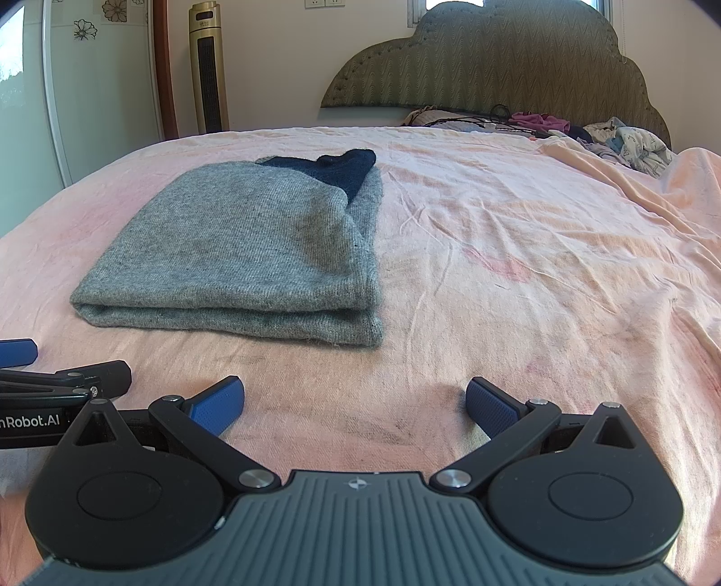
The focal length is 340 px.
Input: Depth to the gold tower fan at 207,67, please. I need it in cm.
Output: The depth is 96.2 cm.
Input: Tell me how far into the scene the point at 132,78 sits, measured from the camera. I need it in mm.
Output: 923 mm.
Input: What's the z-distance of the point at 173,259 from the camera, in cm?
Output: It's about 19.4 cm away.
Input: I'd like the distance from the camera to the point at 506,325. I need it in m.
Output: The depth is 0.173 m.
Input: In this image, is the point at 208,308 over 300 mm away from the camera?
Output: no
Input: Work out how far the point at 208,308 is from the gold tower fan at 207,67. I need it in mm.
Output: ~1304 mm
